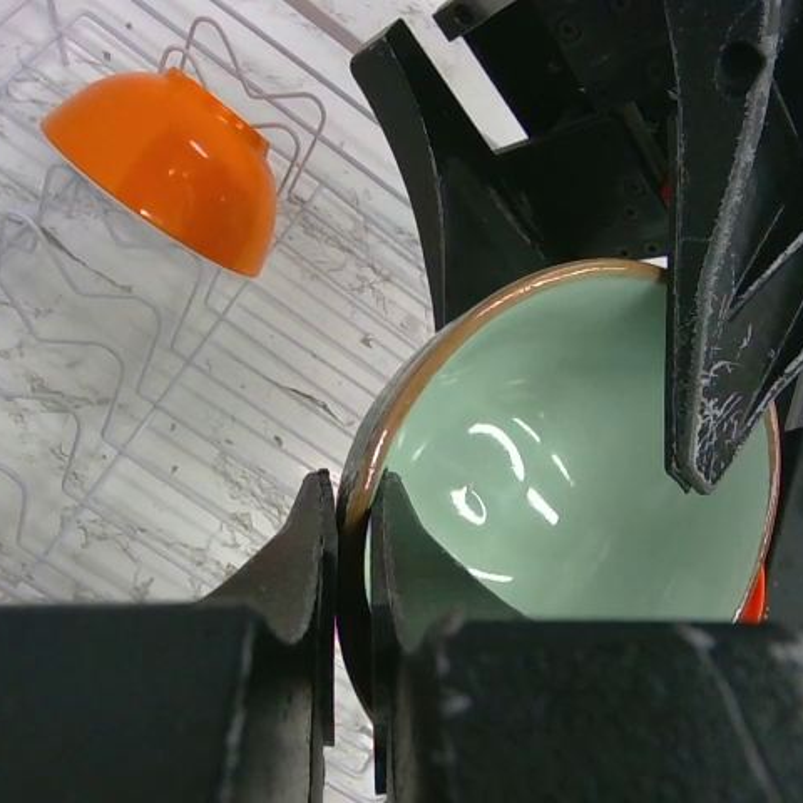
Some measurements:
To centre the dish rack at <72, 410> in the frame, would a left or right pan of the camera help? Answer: left
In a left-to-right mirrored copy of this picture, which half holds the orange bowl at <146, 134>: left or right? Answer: right
